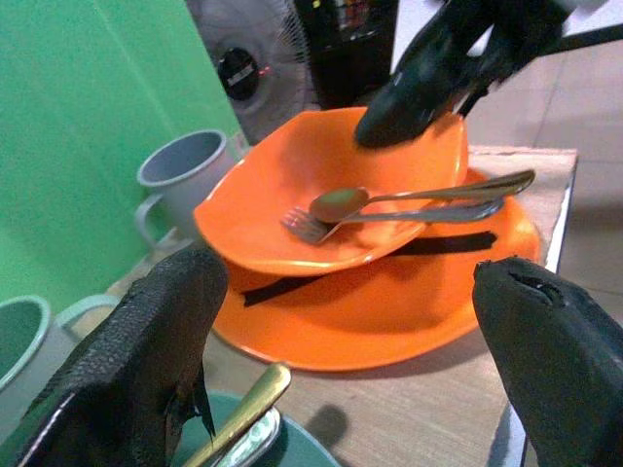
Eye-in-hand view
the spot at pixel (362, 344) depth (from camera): 0.225 metres
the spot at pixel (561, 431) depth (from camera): 0.069 metres
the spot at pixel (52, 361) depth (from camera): 0.205 metres
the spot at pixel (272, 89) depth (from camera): 0.799 metres
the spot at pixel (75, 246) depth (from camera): 0.320 metres
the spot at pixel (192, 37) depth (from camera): 0.379 metres
